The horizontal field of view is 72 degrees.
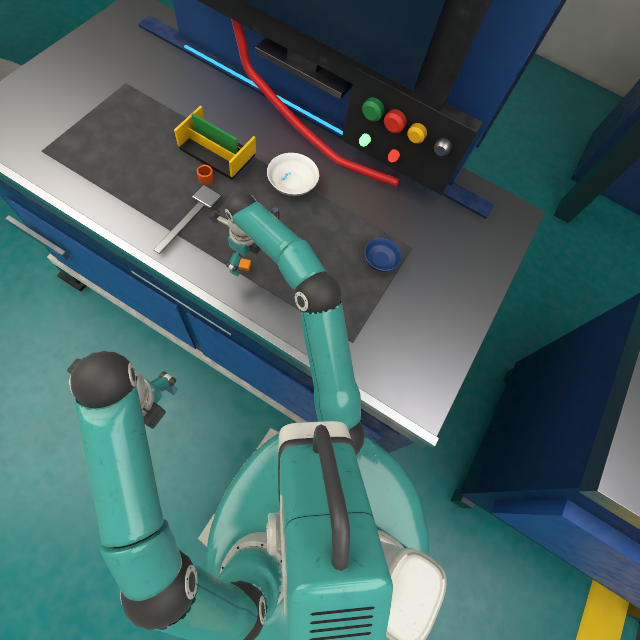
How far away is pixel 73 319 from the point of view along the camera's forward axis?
6.827 ft

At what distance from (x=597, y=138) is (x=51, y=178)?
302.3 cm

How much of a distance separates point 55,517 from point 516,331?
231.2cm

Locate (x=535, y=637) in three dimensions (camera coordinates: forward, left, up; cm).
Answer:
(178.8, -88.4, -130.2)

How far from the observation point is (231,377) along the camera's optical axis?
188.8 centimetres

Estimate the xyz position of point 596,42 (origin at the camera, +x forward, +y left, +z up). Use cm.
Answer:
(300.6, -190.6, 191.3)

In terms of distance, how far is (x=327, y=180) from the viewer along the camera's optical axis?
4.595ft

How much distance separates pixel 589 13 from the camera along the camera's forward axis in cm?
290.3

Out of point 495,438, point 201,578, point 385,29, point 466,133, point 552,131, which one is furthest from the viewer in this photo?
point 552,131

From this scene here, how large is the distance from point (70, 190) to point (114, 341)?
95.0cm

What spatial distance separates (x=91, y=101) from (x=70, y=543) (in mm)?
1646

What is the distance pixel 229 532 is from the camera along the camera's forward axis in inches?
40.76

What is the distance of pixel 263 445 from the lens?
113.6 cm

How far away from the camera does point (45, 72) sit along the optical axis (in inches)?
56.73

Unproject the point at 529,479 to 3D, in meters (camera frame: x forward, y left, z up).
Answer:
(1.394, -0.670, -0.510)

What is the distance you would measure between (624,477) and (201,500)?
1.517 meters

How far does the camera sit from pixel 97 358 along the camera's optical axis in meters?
0.517

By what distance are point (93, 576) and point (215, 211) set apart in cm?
154.3

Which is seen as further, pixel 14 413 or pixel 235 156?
pixel 14 413

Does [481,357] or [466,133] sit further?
[481,357]

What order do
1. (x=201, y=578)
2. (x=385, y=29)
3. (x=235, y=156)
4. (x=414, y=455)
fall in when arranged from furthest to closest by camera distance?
(x=414, y=455), (x=235, y=156), (x=385, y=29), (x=201, y=578)

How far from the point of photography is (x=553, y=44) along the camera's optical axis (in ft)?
10.335

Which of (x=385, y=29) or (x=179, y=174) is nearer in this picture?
(x=385, y=29)
